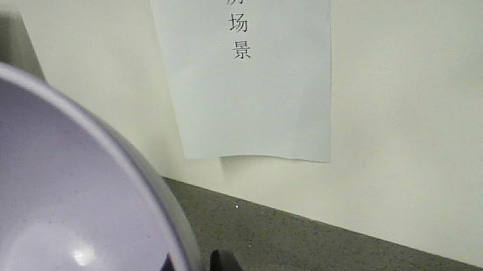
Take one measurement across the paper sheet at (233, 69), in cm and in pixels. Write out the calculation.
True size ≈ 20.2 cm
Opposite edges: (166, 69), (330, 69)
Size in the image = 330 - 166 = 164 px
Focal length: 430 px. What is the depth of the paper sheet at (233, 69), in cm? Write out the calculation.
Depth = focal length * true size / size in the image = 430 * 20.2 / 164 = 53.0 cm
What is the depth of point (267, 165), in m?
0.642
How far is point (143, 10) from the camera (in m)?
0.615
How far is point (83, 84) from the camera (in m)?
0.807
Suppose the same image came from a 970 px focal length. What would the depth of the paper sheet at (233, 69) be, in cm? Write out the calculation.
Depth = focal length * true size / size in the image = 970 * 20.2 / 164 = 119.5 cm
